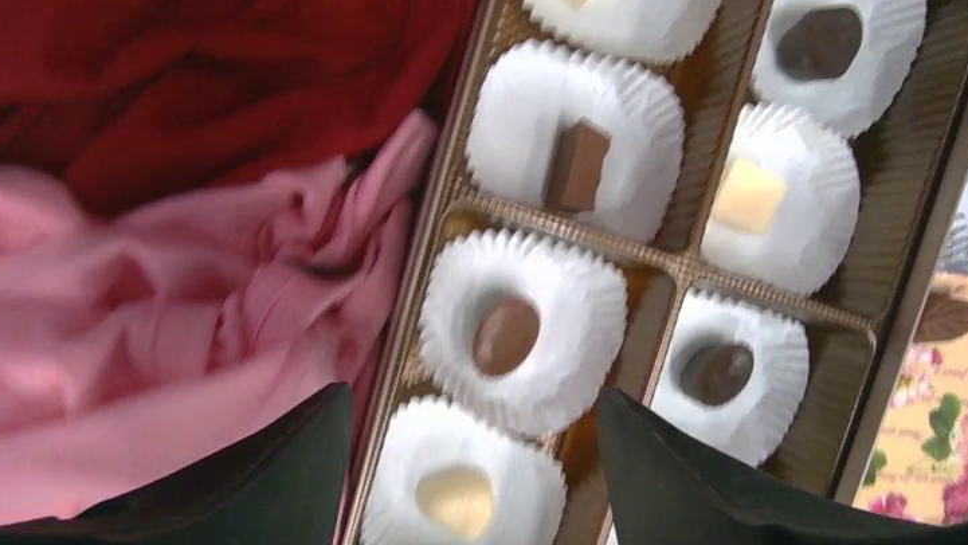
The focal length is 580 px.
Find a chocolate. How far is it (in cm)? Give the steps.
Location: (816, 50)
Opposite edges: (778, 44), (861, 44)
Span in the image = 861 - 778 = 83 px
Physical span: about 3.4 cm
Distance from the camera = focal length * physical span / span in the image = 580 * 3.4 / 83 = 23.8 cm
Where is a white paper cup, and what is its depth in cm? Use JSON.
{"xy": [438, 440], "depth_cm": 25.4}
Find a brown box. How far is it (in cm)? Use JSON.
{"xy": [912, 155], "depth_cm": 24.3}
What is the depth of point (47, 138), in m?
0.192
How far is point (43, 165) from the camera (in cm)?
19.3
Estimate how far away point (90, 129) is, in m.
0.193
